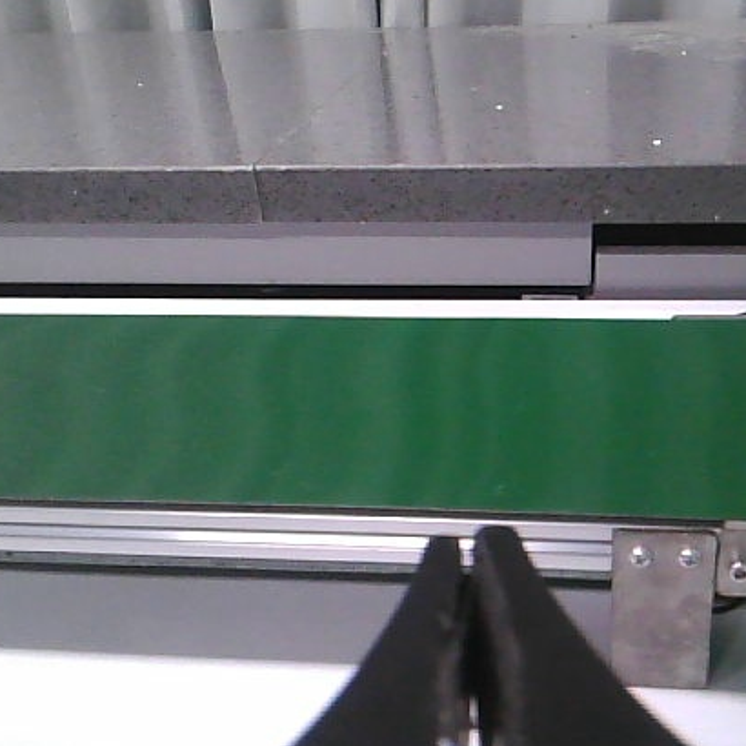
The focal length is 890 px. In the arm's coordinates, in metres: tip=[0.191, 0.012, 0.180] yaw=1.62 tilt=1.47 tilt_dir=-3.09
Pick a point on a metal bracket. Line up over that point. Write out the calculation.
Metal bracket: pixel (661, 568)
Where the gripper would land: below the picture
Gap right in the picture ~ 0.059 m
Gap up in the picture ~ 0.146 m
Picture right, in the arm's axes = (cos(yaw), sin(yaw)) = (cos(1.62), sin(1.62)) = (-0.049, 0.999)
Picture up, in the arm's axes = (-sin(yaw), cos(yaw)) = (-0.999, -0.049)
Move = gap right * picture right + gap up * picture up = 0.059 * (-0.049, 0.999) + 0.146 * (-0.999, -0.049) = (-0.149, 0.052) m
Target = tip + move = (0.191, 0.012) + (-0.149, 0.052) = (0.042, 0.064) m
Length of the move = sqrt((-0.149)**2 + 0.052**2) = 0.158 m
Lined up before moving (within 0.02 m)? 0.158 >= 0.02, so no
